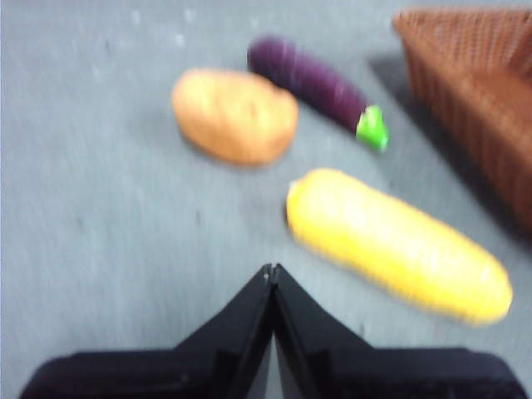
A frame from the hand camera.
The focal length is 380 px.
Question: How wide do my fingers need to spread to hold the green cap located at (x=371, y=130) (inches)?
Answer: 1.0

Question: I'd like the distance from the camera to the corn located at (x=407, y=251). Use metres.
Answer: 0.206

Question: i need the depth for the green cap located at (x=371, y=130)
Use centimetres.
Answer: 31.3

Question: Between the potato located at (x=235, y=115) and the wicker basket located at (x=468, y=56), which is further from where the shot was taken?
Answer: wicker basket

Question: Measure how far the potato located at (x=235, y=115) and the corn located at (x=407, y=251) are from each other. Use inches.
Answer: 5.5

